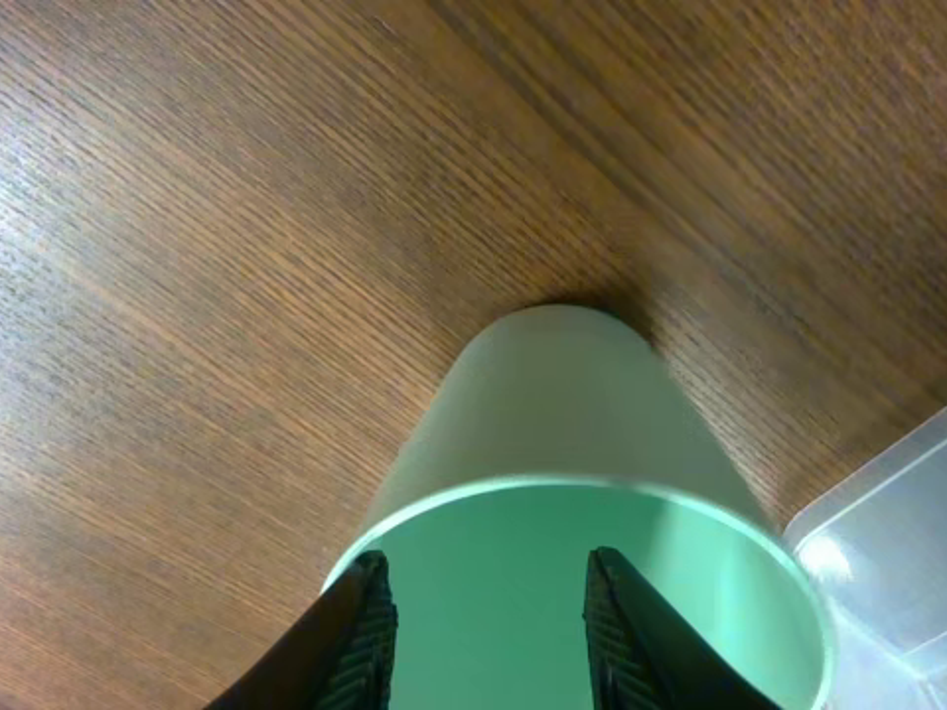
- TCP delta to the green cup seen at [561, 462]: Right: 1 cm, up: 2 cm, back: 0 cm.
